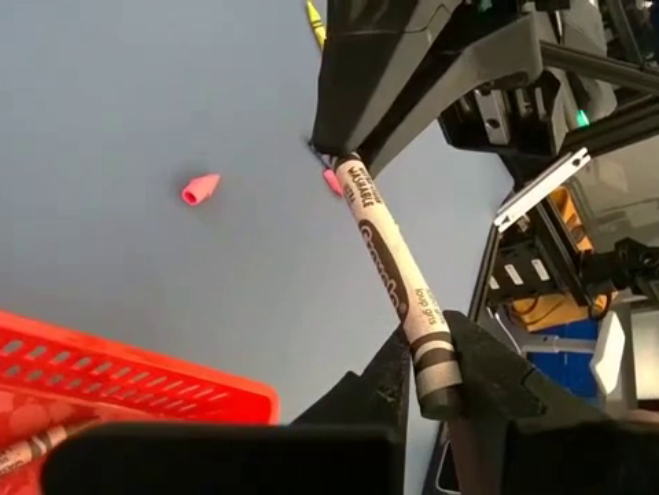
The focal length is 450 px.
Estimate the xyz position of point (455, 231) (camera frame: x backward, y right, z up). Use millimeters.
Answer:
(-466, 135, 17)

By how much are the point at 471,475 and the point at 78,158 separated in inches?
8.77

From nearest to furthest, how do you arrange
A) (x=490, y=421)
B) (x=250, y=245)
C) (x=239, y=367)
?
(x=490, y=421) < (x=239, y=367) < (x=250, y=245)

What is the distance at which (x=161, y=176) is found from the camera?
0.249m

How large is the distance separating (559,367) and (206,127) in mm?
2366

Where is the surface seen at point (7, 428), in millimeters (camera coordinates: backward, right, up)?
(-177, -121, -68)

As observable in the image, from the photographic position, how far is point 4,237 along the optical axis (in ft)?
0.636

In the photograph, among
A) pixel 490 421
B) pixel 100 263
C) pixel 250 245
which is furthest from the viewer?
pixel 250 245

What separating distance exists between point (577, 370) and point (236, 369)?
2292 mm

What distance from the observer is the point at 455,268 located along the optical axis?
0.447 metres

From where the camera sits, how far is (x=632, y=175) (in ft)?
3.985

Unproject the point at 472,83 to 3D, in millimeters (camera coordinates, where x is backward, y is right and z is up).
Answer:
(-141, 47, 53)

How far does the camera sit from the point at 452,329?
0.089 meters

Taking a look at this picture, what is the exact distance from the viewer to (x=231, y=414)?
0.664 ft

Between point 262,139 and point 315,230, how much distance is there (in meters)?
0.071

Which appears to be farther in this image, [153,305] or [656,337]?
[656,337]

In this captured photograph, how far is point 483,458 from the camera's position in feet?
0.206

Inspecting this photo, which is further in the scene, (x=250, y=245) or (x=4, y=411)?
(x=250, y=245)

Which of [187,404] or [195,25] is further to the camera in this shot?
[195,25]

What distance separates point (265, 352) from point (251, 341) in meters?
0.012

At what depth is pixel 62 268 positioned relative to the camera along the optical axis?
20.5 centimetres

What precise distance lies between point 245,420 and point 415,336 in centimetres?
13.8

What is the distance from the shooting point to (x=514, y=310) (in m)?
1.246
